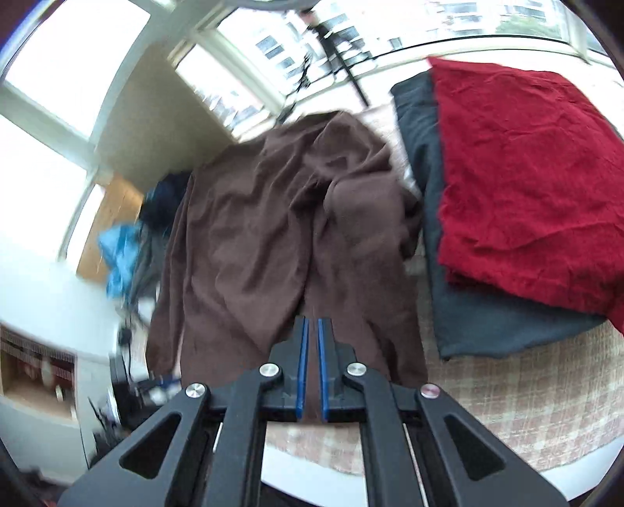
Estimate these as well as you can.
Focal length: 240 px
[INFO] depth reading for point [460, 182] (m): 0.13
[INFO] depth reading for point [218, 178] (m): 0.48
[INFO] depth reading for point [511, 267] (m): 0.10
